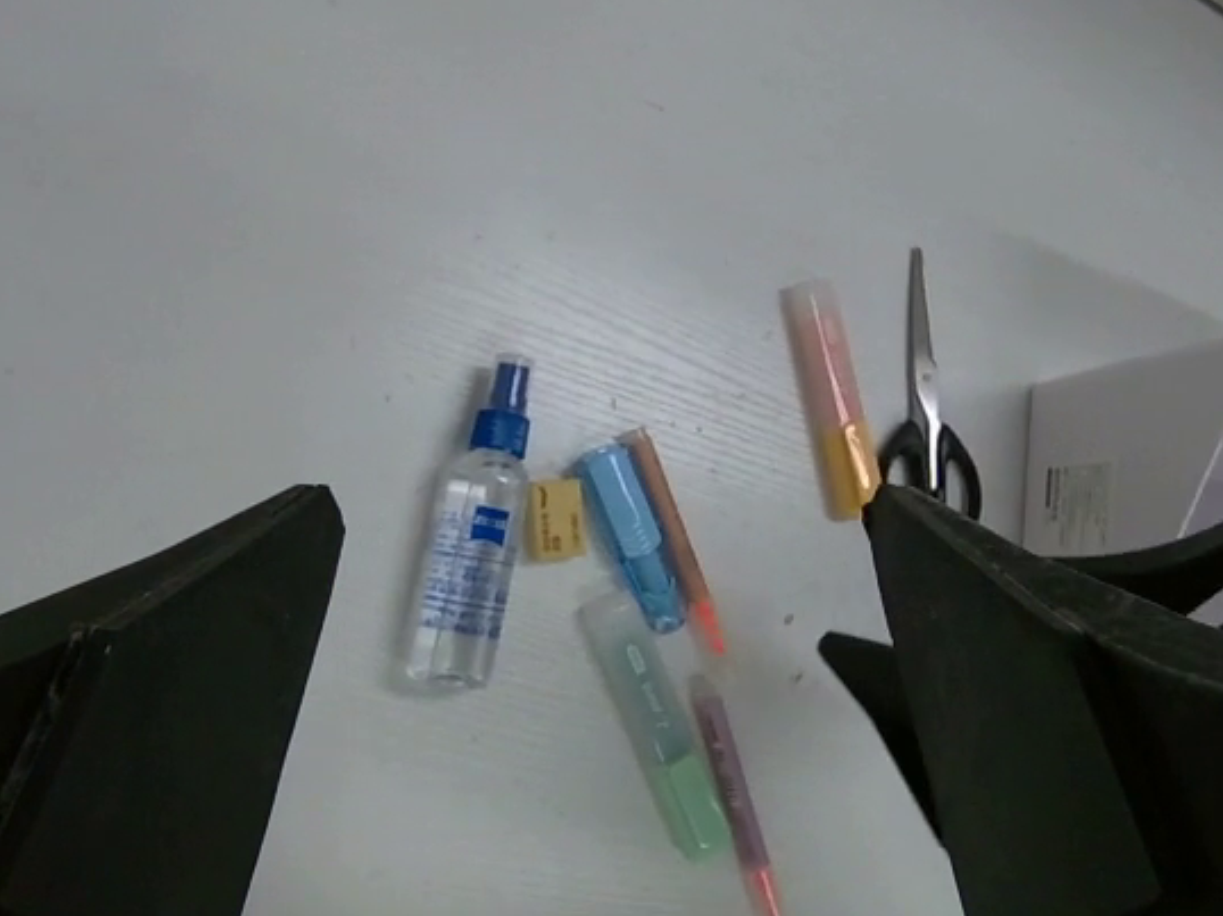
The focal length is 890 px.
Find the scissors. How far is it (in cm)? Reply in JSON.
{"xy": [921, 444], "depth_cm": 45.2}
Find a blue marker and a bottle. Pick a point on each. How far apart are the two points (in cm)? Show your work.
Blue marker: pixel (624, 517), depth ~ 37.6 cm
Bottle: pixel (462, 592), depth ~ 33.1 cm
Difference in the image plane ~ 6.3 cm
Depth difference = 37.6 - 33.1 = 4.5 cm
Distance = sqrt(difference in the image plane**2 + depth difference**2) = sqrt(6.3**2 + 4.5**2) = 7.7 cm
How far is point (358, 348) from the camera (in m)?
0.36
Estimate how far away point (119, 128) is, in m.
0.33
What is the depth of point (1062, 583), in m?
0.10
